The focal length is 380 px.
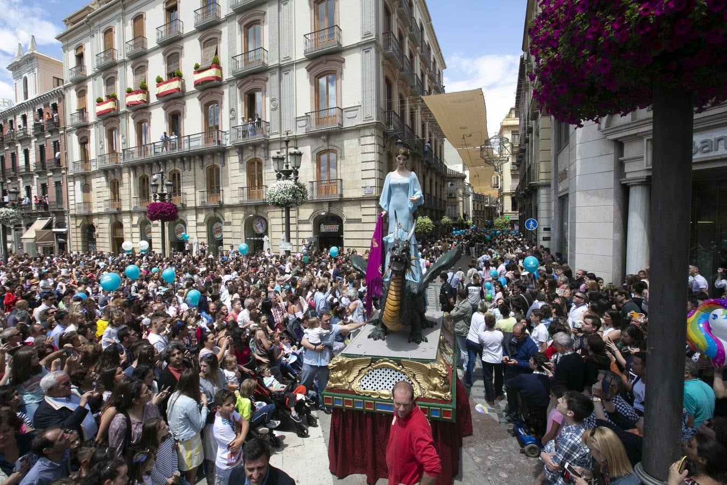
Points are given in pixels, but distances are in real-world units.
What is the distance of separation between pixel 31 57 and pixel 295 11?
1248 inches

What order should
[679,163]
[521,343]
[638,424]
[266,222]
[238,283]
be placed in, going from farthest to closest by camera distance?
[266,222] → [238,283] → [521,343] → [638,424] → [679,163]

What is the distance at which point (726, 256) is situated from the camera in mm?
8398

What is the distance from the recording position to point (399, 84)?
2262 centimetres

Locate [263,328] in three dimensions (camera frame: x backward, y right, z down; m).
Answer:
(-6.26, -1.66, 1.43)

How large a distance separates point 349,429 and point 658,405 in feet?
9.71

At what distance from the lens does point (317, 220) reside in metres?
21.1

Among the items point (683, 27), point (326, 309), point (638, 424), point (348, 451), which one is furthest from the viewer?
point (326, 309)

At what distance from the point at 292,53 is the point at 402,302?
2001 cm

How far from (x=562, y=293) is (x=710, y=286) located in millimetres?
4297

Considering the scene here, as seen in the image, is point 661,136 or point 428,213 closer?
point 661,136

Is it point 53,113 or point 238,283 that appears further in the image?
point 53,113

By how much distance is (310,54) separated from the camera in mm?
19766

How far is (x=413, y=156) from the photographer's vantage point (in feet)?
82.8

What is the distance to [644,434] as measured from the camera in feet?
9.54

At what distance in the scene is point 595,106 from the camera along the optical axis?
311cm

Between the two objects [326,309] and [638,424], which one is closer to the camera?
[638,424]

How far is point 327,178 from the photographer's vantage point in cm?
2041

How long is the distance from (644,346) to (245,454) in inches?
176

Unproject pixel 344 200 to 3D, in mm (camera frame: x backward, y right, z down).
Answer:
(-19797, -1002, -2215)

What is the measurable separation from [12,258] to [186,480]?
23.2m

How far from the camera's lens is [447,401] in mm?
3912

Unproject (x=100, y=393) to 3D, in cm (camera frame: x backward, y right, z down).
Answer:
(-393, -274, 157)
